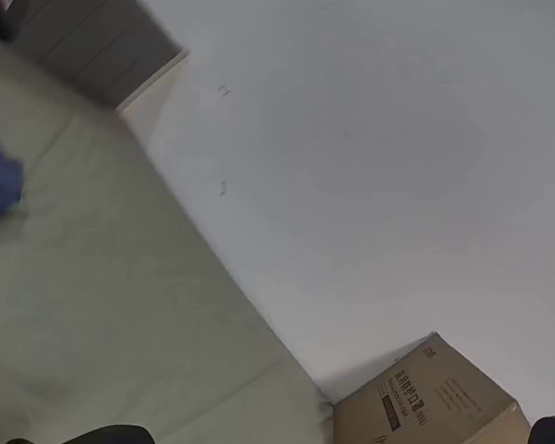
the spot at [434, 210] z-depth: 112 centimeters
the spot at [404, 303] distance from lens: 112 centimeters
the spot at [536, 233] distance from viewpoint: 105 centimeters
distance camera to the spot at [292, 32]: 123 centimeters
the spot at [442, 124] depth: 113 centimeters
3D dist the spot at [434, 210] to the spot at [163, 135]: 109 centimeters
